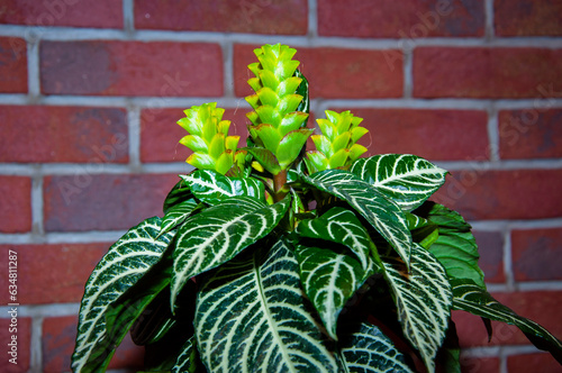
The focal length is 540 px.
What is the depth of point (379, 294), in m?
0.473
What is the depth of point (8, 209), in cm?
71.4
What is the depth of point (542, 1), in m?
0.785
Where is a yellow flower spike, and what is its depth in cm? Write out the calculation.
Position in the image: (277, 108)
Opposite edges: (273, 45), (279, 172)
Apparent size = sqrt((279 - 273)^2 + (172 - 45)^2) = 127 px
True size: about 11.7 cm
Distance from the camera = focal length * true size / apparent size = 540 * 11.7 / 127 = 49.7 cm
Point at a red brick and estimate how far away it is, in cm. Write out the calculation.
Position in the image: (132, 67)
Opposite edges: (42, 67), (221, 70)
Apparent size = sqrt((221 - 42)^2 + (70 - 67)^2) = 179 px
True size: about 24.1 cm
Distance from the camera = focal length * true size / apparent size = 540 * 24.1 / 179 = 72.7 cm
